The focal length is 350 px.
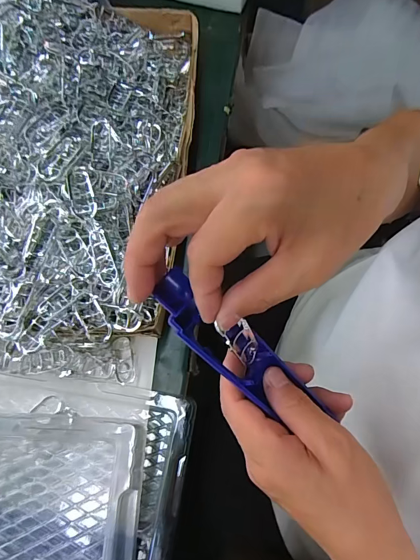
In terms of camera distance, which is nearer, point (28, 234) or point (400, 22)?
point (28, 234)

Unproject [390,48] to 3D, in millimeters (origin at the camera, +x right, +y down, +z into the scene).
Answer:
(433, -539, 906)

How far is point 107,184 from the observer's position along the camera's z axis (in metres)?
0.35

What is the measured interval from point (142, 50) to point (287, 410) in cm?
45.4

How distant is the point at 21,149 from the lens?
353 mm

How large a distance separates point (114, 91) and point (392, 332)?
38.5 cm

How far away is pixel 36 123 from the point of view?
367mm

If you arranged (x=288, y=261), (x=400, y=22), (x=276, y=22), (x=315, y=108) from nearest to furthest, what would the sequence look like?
(x=288, y=261) → (x=315, y=108) → (x=400, y=22) → (x=276, y=22)

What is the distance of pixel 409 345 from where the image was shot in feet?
0.91

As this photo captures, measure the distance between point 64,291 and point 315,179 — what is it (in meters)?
0.25

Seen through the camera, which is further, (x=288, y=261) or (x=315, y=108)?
(x=315, y=108)

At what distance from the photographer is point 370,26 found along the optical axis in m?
0.94

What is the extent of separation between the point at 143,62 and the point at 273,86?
0.47 meters

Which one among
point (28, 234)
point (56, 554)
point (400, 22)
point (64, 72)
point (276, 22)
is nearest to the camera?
point (56, 554)

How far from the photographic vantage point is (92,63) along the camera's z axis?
0.42 meters

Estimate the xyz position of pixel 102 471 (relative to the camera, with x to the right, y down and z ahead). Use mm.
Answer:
(-88, 160, 272)

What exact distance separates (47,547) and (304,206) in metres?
0.30

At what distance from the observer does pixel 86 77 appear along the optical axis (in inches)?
16.33

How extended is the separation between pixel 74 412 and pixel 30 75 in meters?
0.35

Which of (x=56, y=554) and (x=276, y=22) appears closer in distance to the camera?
(x=56, y=554)

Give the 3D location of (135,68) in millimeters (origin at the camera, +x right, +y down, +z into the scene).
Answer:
(-88, -241, 449)

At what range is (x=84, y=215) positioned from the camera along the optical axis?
334 millimetres

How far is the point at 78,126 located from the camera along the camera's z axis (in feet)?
1.21
